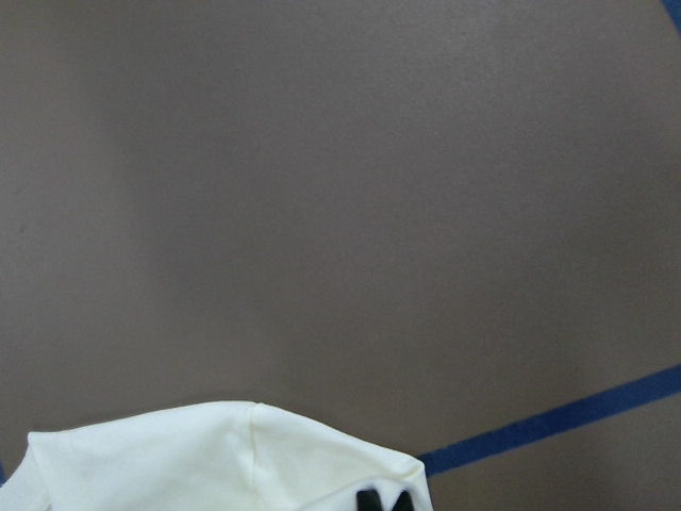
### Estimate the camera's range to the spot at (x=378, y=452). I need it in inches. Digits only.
8.5

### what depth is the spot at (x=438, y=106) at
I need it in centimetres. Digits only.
21.4

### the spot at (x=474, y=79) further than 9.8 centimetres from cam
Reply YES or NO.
YES

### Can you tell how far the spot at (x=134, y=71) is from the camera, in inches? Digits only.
10.1

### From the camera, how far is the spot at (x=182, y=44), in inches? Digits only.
9.8

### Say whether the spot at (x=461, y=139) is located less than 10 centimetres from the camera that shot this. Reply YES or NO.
NO

